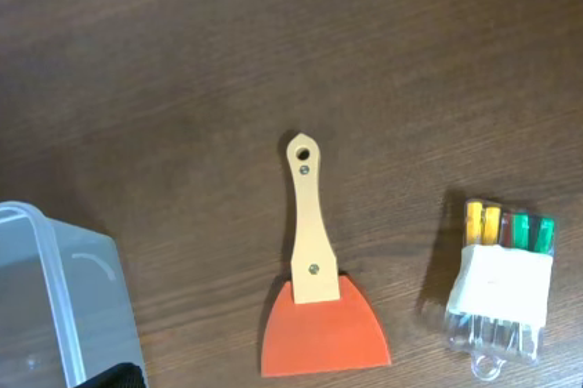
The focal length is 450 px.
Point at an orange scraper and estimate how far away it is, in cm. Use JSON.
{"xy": [325, 338], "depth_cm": 33.8}
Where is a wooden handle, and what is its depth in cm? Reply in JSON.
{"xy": [312, 264], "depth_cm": 33.6}
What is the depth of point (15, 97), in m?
0.38
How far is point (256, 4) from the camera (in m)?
0.38
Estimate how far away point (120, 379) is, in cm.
8.8
